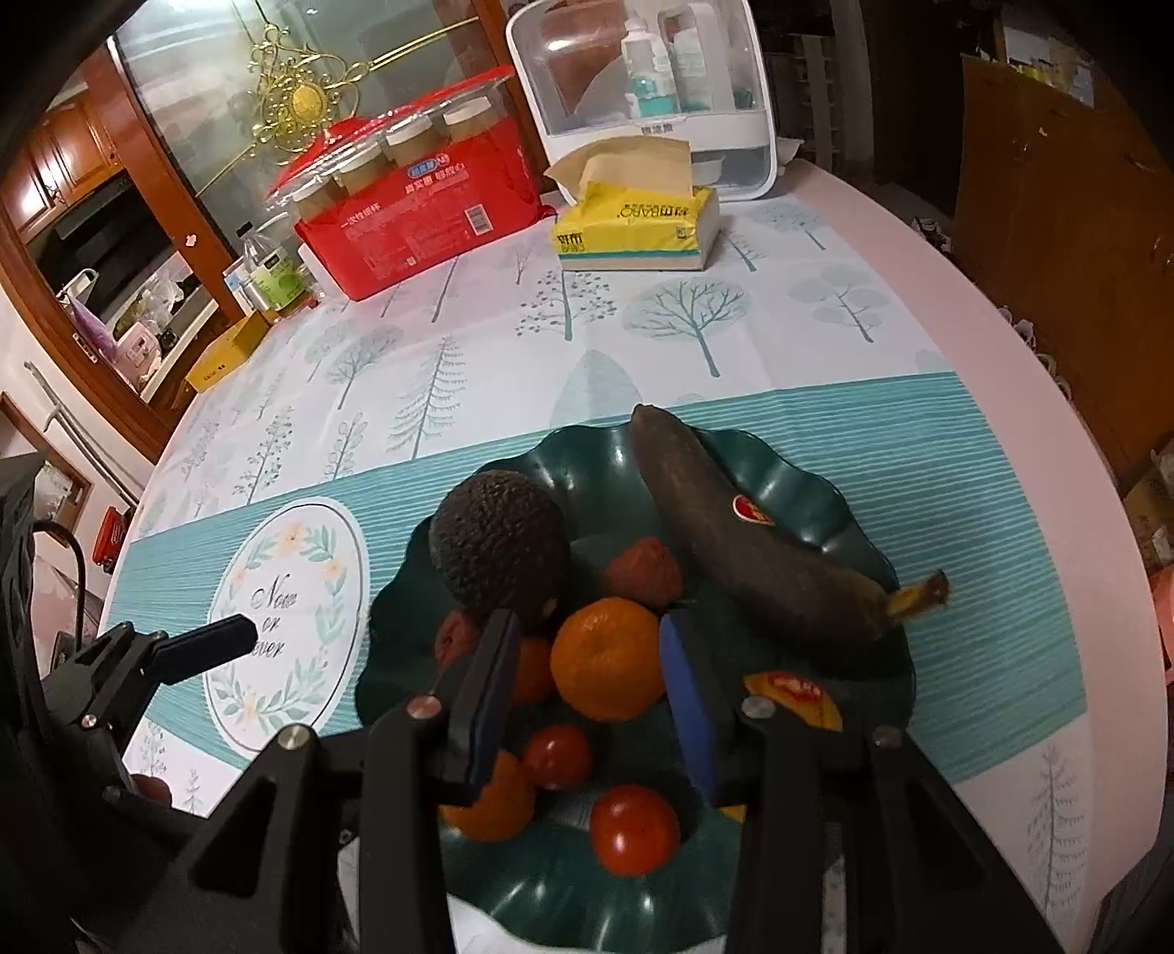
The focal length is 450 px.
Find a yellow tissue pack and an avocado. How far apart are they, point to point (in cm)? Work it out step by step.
Yellow tissue pack: pixel (634, 227), depth ≈ 31.5 cm
Avocado: pixel (499, 543), depth ≈ 16.7 cm
Gap in the image plane ≈ 25.0 cm
Depth gap = 31.5 − 16.7 = 14.8 cm
Distance = √(gap in the image plane² + depth gap²) = √(25.0² + 14.8²) = 29.1 cm
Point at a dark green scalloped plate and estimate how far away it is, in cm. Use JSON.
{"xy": [587, 470], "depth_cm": 22.5}
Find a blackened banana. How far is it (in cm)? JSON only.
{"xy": [742, 535], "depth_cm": 16.6}
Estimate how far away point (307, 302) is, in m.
0.592
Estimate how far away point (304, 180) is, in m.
0.340
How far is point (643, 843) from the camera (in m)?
0.121
